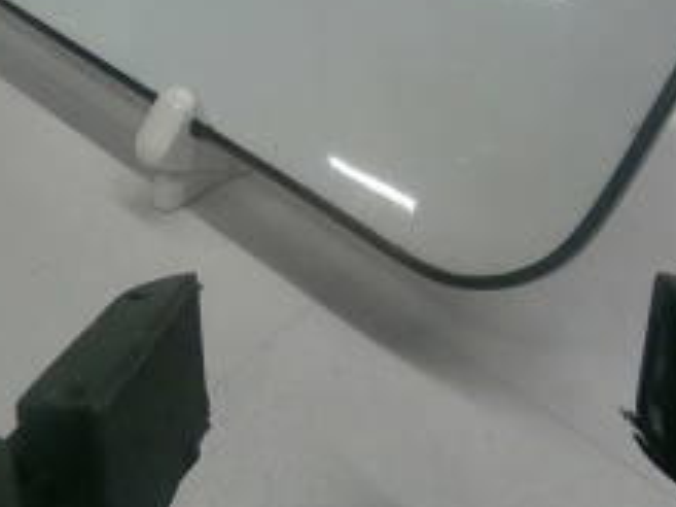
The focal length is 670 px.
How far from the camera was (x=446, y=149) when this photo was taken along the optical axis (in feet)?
0.523

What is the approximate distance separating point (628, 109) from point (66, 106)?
0.608ft

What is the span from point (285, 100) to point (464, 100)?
0.159 feet

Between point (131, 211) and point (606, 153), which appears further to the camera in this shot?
point (131, 211)

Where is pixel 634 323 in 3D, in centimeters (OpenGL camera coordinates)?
(8.5, -2.0, -18.9)

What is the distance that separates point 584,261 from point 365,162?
0.271ft

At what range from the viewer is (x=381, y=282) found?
0.193 meters

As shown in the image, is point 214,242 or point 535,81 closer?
point 535,81

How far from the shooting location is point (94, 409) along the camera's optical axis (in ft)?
0.218

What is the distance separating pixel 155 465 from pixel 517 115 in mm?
111

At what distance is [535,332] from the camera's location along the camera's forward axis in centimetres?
18.4

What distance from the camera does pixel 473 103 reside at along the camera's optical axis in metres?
0.157

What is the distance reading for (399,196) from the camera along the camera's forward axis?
0.538 feet

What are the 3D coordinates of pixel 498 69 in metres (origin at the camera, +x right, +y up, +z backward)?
(0.037, 0.042, -0.154)

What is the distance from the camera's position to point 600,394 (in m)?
0.171

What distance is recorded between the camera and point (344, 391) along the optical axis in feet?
0.549

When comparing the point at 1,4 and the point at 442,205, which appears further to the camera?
the point at 1,4

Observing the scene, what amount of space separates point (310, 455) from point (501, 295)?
0.244 feet

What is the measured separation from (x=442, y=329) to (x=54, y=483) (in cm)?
12.9

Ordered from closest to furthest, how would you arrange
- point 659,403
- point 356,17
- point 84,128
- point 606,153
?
point 659,403 → point 606,153 → point 356,17 → point 84,128

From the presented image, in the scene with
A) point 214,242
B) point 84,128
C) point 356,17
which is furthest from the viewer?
point 84,128

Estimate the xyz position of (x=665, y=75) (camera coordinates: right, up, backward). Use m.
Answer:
(0.068, 0.037, -0.138)

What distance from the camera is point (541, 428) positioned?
0.536 ft
